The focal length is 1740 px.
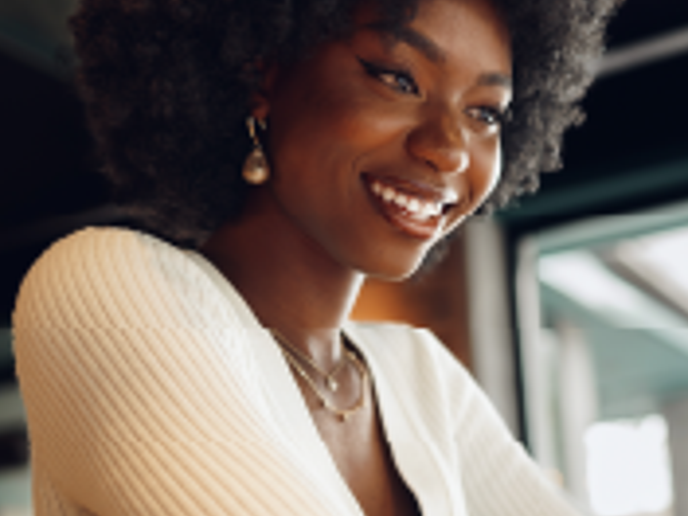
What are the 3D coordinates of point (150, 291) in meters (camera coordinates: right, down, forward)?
(-0.09, 0.02, 0.83)

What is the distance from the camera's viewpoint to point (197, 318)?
0.82 m

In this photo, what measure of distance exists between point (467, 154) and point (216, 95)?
219mm

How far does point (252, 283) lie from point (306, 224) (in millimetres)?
50

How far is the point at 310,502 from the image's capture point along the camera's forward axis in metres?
0.74

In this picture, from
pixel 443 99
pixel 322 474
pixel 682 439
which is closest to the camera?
pixel 322 474

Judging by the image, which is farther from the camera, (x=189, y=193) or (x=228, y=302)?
(x=189, y=193)

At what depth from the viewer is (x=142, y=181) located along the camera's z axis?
1179 mm

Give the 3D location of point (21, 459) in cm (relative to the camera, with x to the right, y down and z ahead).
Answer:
(-106, 67, 607)

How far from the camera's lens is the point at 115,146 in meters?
1.17

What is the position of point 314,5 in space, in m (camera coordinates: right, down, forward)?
(-0.01, -0.15, 1.05)

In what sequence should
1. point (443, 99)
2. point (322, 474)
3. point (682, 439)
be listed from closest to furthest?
point (322, 474) < point (443, 99) < point (682, 439)

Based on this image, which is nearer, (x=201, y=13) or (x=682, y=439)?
(x=201, y=13)

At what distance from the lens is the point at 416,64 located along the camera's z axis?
3.23 ft

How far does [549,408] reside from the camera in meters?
5.49

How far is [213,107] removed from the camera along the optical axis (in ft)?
3.67

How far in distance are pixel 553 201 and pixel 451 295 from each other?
0.54 m

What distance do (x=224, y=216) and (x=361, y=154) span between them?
7.4 inches

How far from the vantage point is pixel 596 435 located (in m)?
3.57

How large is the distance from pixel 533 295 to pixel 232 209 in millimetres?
4322

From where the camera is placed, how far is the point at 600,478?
276cm

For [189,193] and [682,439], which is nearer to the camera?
[189,193]

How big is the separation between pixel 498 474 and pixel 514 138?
245mm
